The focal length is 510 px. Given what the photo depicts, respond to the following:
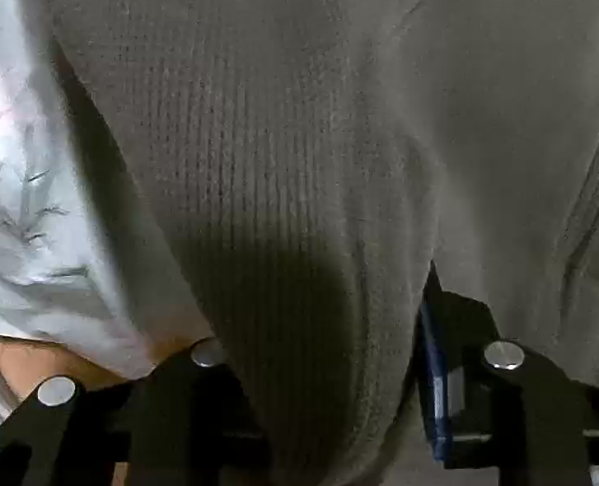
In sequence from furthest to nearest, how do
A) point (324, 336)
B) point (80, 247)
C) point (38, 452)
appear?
1. point (80, 247)
2. point (324, 336)
3. point (38, 452)

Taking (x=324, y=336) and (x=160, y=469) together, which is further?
(x=324, y=336)

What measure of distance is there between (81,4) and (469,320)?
0.305 feet

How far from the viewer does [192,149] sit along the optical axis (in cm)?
8.0

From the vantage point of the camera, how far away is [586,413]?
66 millimetres

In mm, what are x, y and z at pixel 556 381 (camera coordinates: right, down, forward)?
(39, 23, 70)

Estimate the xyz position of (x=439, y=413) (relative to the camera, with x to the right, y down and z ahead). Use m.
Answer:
(0.021, 0.027, 0.073)

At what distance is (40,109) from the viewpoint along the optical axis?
143 millimetres

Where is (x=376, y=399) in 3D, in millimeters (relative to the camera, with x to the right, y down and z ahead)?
(13, 28, 85)

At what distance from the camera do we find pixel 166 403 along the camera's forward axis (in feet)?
0.241

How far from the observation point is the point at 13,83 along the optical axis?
13.7cm

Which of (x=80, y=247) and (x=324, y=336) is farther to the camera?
(x=80, y=247)

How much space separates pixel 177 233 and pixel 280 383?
3.0 centimetres

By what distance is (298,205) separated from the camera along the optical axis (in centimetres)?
8.4

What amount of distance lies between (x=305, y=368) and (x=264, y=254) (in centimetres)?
2.0

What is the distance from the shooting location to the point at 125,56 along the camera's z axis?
8.0 centimetres

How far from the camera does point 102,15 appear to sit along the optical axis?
0.080m

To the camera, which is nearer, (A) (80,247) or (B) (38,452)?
(B) (38,452)

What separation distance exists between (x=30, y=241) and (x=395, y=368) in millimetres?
149

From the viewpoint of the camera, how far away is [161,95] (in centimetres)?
8.0

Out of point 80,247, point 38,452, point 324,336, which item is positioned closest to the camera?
point 38,452

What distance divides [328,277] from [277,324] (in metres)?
0.012
